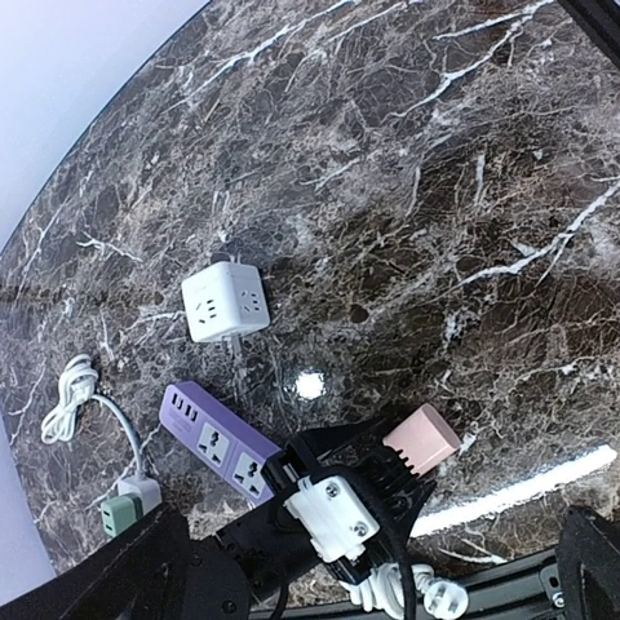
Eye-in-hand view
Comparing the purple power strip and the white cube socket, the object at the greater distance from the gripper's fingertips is the purple power strip.
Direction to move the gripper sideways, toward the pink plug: right.
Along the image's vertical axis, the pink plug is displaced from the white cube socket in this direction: down.
